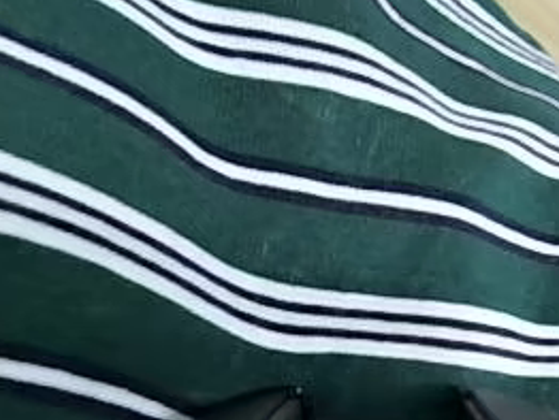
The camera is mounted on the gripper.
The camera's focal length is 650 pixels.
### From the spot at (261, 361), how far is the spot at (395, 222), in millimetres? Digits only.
39

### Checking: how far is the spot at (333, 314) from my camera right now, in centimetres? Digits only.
11

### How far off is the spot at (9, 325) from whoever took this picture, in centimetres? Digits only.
8

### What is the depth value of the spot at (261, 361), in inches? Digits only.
4

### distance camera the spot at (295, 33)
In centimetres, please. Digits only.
14

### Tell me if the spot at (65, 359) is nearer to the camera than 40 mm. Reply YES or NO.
NO

